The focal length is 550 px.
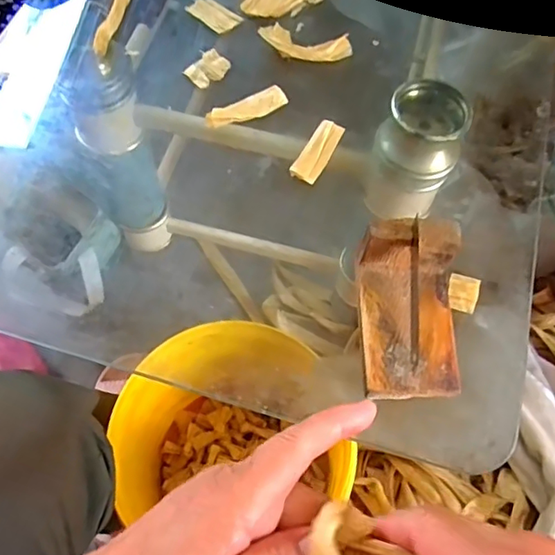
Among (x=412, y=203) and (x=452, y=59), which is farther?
(x=452, y=59)

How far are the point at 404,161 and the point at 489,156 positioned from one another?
48.5cm

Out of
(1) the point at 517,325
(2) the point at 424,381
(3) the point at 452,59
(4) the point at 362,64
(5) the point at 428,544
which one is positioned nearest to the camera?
(5) the point at 428,544

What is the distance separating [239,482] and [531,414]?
520mm

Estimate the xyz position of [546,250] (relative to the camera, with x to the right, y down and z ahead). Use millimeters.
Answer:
(401, -41, 818)

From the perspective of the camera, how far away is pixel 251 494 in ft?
0.689

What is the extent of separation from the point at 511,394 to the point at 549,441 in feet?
0.946

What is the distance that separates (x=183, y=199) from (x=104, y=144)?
30.1cm

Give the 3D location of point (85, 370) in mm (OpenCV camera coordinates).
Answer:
(-298, 145, 853)

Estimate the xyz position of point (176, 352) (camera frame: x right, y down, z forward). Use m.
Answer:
(-0.113, 0.083, 0.610)

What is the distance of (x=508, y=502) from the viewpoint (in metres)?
0.628

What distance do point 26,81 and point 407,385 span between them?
0.430 meters

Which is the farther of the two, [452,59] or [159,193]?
[452,59]

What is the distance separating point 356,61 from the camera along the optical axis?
505 millimetres

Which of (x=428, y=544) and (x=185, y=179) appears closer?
(x=428, y=544)

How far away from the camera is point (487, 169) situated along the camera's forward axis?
0.915 metres

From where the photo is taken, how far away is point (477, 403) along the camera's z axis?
14.63 inches

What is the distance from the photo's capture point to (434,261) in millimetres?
378

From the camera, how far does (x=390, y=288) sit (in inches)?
15.01

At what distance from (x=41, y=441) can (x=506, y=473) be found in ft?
1.749

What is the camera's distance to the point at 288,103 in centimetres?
47.8

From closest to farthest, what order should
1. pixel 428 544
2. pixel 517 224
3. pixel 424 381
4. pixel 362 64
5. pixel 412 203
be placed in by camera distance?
pixel 428 544, pixel 424 381, pixel 362 64, pixel 412 203, pixel 517 224

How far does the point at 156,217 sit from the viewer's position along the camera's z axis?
0.771 metres
